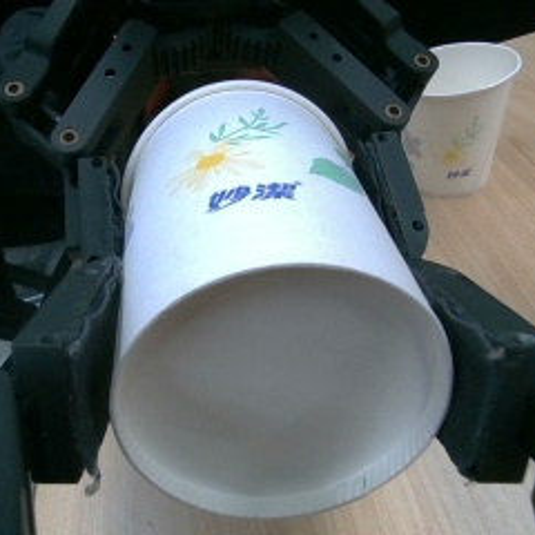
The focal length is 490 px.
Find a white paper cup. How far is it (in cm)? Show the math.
Pixel: (451, 132)
Edge pixels: (435, 194), (478, 44)
Apparent size = sqrt((478 - 435)^2 + (194 - 44)^2) = 156 px
Physical size ≈ 9.8 cm
Depth = focal length * physical size / apparent size = 490 * 9.8 / 156 = 30.8 cm
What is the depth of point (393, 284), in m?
0.067
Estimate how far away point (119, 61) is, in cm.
14.1
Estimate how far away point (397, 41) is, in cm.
14.7
